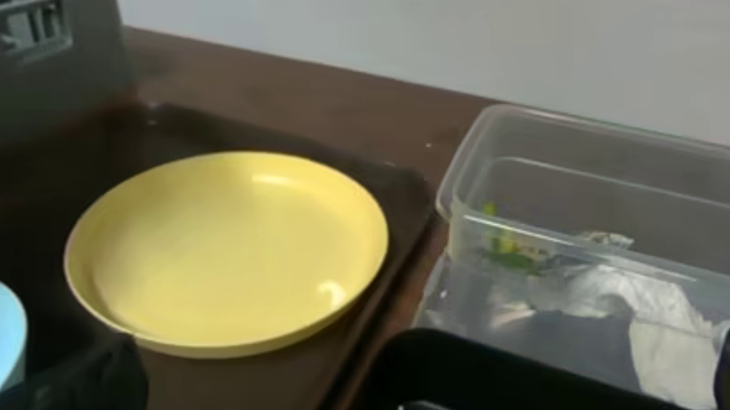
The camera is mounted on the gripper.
[request] How far ahead along the tool axis is the plate at (228,251) from the TCP? Report lengths in cm.
[reply] 23.6cm
[request] How far sideways must you move the gripper to be aligned with the plate at (228,251)? Report lengths in cm.
[reply] left by 12.1cm
